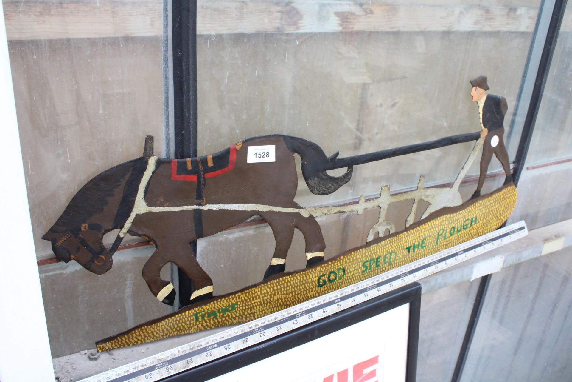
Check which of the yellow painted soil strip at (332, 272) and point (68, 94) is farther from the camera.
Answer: The yellow painted soil strip at (332, 272).
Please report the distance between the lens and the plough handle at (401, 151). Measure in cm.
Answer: 117 centimetres.
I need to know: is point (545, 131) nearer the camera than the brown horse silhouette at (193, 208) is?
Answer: Nope.
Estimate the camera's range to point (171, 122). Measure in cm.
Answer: 100 centimetres.
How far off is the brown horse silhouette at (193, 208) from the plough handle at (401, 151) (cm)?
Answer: 37 centimetres.
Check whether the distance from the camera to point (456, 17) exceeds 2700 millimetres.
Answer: Nope.
